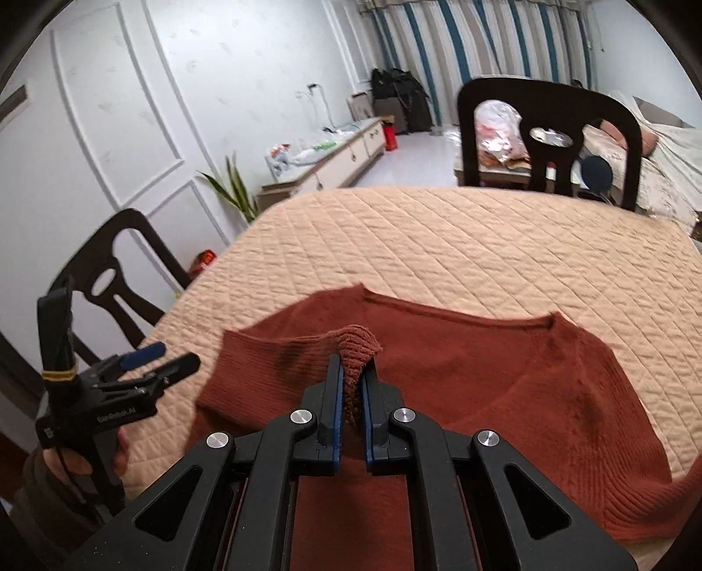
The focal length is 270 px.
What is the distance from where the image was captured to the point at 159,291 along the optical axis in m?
1.187

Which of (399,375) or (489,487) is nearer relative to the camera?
(489,487)

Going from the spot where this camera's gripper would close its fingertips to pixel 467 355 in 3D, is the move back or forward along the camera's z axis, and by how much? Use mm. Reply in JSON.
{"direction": "forward", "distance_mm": 53}

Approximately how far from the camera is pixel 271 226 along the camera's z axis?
427 millimetres

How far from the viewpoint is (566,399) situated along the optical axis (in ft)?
0.411

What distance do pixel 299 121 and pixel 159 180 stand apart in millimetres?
1295

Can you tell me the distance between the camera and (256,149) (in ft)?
5.121

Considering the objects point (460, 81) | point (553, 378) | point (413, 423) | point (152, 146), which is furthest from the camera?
point (460, 81)

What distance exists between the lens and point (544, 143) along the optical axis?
0.330 meters

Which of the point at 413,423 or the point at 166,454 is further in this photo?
the point at 166,454

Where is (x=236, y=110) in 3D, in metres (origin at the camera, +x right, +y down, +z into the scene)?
(-0.729, -1.204, 1.340)

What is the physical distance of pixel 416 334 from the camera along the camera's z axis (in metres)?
0.209

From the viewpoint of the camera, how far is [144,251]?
107.4cm

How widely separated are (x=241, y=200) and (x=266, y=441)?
65.19 inches

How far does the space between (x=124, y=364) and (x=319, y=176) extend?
5.712 feet

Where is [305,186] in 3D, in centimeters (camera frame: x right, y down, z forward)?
(-27.1, -68.5, 159.6)

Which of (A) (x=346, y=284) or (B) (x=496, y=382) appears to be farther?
(A) (x=346, y=284)

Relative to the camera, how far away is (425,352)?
0.639ft

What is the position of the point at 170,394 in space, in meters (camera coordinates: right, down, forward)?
(-0.196, 0.110, 0.235)

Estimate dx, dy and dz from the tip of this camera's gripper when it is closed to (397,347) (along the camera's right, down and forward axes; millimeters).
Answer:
(38, 4, 76)

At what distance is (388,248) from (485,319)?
14.2 centimetres

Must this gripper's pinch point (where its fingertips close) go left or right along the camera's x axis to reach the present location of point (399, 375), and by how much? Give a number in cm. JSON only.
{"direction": "right", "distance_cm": 3.7}

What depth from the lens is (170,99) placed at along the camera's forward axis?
93.7 cm

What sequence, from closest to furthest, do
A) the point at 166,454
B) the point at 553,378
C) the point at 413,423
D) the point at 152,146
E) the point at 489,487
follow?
the point at 489,487 < the point at 413,423 < the point at 553,378 < the point at 166,454 < the point at 152,146

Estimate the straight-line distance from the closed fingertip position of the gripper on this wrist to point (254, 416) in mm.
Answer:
95

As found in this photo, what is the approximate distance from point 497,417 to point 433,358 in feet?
0.218

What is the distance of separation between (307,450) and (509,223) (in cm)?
31.7
